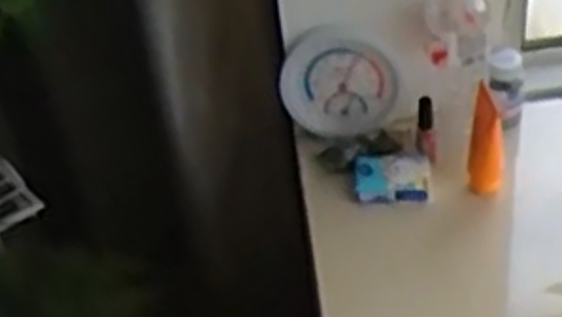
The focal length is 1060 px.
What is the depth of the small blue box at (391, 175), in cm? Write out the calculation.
Edge pixels: (351, 179), (430, 176)
True size ≈ 7.9 cm
Apparent size = √((430 − 351)² + (179 − 176)²) = 79 px
Distance = focal length × true size ÷ apparent size = 1060 × 7.9 ÷ 79 = 106.0 cm
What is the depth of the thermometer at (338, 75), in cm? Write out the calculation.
Edge pixels: (278, 83), (399, 83)
True size ≈ 12.3 cm
Apparent size = 399 − 278 = 121 px
Distance = focal length × true size ÷ apparent size = 1060 × 12.3 ÷ 121 = 107.8 cm
